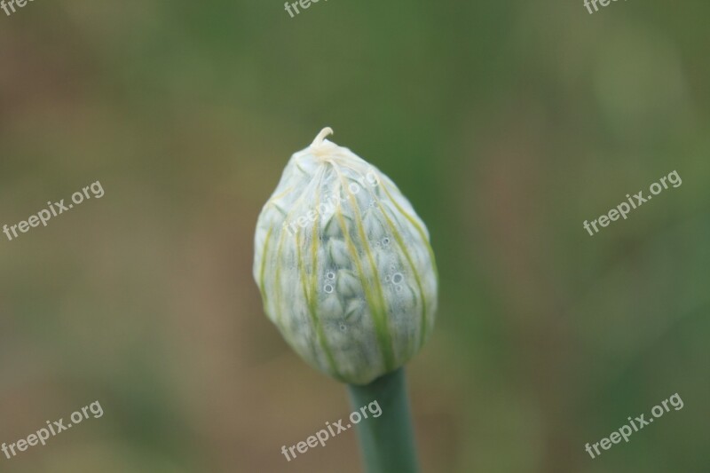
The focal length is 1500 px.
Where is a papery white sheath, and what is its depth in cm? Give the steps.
Pixel: (344, 264)
Opposite edges: (311, 145), (378, 376)
Size in pixels = sqrt((378 - 311)^2 + (376 - 145)^2) = 241 px
True size: about 3.9 cm
Depth = focal length * true size / size in pixels = 1500 * 3.9 / 241 = 24.3 cm
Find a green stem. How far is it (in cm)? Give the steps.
Pixel: (387, 426)
Opposite edges: (380, 377), (392, 471)
Size in pixels = sqrt((392 - 380)^2 + (471 - 377)^2) = 95 px
True size: about 1.6 cm
Depth = focal length * true size / size in pixels = 1500 * 1.6 / 95 = 25.3 cm
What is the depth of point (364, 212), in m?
0.241
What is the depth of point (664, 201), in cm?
38.4
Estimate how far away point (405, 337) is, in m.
0.247
